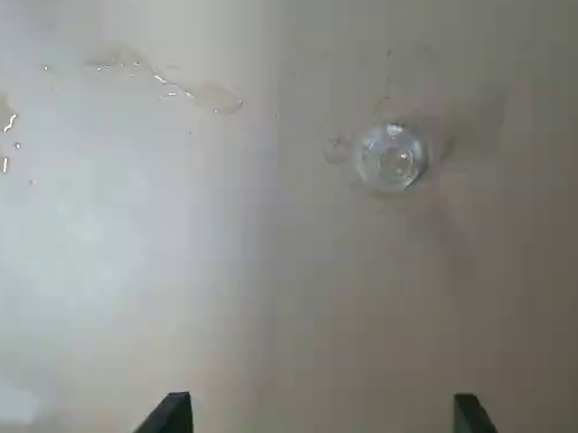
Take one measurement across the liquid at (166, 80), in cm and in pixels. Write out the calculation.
Physical span ≈ 19.0 cm
Edges: (99, 53), (238, 110)
Apparent span = √((238 − 99)² + (110 − 53)²) = 150 px
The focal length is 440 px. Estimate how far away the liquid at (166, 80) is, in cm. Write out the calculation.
Distance = focal length × physical span / apparent span = 440 × 19.0 / 150 = 55.7 cm
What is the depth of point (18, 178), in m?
0.60
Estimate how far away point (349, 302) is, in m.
0.62
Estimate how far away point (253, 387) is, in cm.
65.6
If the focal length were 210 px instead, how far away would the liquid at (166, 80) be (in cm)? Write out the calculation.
Distance = focal length × physical span / apparent span = 210 × 19.0 / 150 = 26.6 cm
